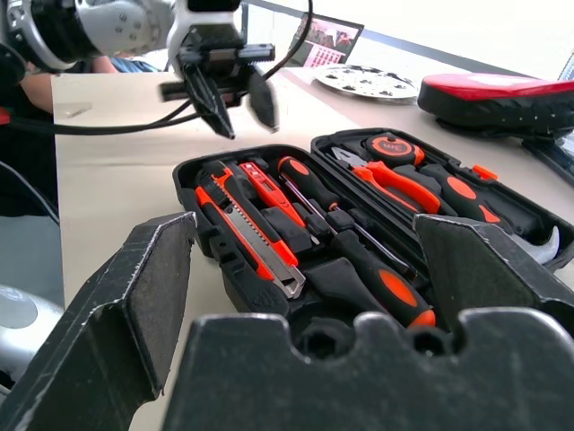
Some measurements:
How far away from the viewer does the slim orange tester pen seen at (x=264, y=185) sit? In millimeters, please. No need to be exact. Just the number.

316

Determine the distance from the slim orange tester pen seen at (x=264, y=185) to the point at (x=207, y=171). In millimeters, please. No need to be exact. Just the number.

51

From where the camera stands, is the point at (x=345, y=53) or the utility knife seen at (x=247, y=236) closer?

utility knife seen at (x=247, y=236)

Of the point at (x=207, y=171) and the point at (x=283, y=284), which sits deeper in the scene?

point at (x=207, y=171)

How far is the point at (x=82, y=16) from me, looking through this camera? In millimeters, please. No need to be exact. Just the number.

297

